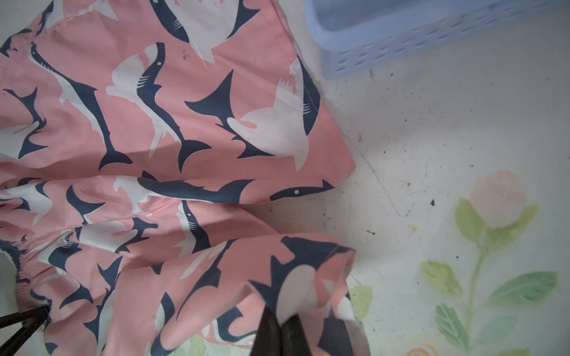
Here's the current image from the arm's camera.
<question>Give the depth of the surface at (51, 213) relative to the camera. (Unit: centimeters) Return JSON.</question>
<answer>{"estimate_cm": 22.6}</answer>
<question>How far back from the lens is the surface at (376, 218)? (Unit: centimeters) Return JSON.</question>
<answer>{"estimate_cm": 19.4}</answer>
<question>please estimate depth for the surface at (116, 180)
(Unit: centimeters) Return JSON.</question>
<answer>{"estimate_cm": 21.2}</answer>
